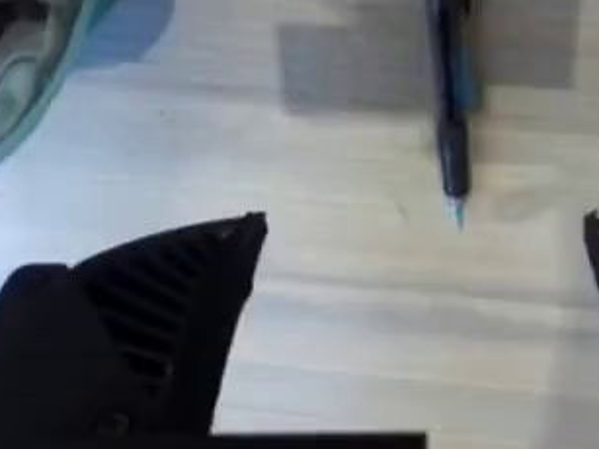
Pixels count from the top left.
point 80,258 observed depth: 0.36m
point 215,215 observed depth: 0.33m
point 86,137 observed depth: 0.32m
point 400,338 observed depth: 0.35m
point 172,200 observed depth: 0.33m
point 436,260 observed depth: 0.32m
